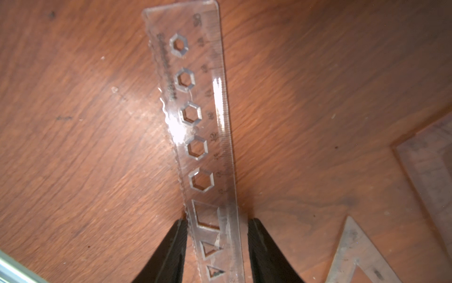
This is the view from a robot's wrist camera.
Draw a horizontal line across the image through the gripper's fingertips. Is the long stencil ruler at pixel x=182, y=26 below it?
No.

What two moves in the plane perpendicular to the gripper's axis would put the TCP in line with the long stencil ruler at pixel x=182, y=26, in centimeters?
It's 1.7 cm left and 9.8 cm up.

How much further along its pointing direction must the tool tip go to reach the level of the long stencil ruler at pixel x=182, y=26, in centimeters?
Estimated 1.8 cm.

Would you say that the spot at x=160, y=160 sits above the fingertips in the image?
Yes.

